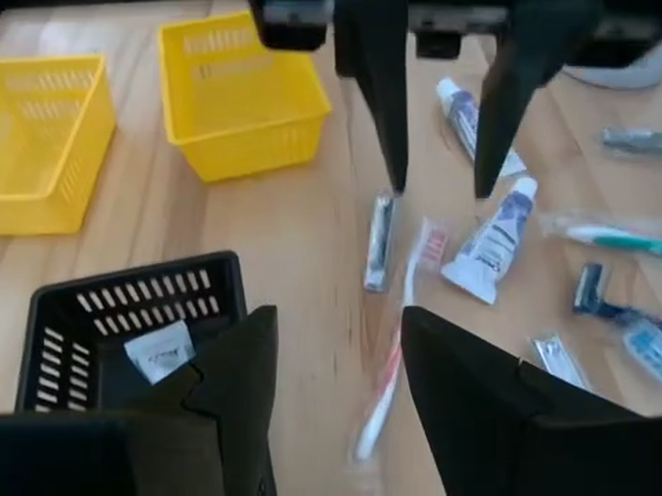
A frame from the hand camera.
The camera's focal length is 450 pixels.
[request] Does the end effector have to travel left to line up with the toothbrush at (593,234)? Return JSON.
[reply] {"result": false}
[request] How far does the small white toothpaste tube at (477,269) sit to either side of the jaws in m? Round it. Return JSON. Positive means right.
[reply] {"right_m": 0.10}
[request] By how much should the gripper move forward to bring its tips level with the small white toothpaste tube at (477,269) in m? Round it. Return JSON.
[reply] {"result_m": 0.17}
